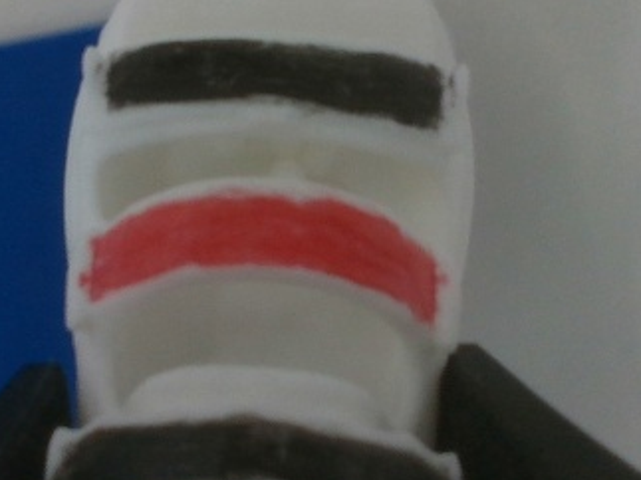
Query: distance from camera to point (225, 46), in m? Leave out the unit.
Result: 0.100
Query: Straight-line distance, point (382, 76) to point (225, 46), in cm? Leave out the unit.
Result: 1.8
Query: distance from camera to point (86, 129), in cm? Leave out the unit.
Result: 10.3
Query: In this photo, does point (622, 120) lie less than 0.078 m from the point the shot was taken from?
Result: No
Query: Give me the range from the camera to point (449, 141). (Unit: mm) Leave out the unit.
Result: 104
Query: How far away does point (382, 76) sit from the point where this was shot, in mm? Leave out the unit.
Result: 103
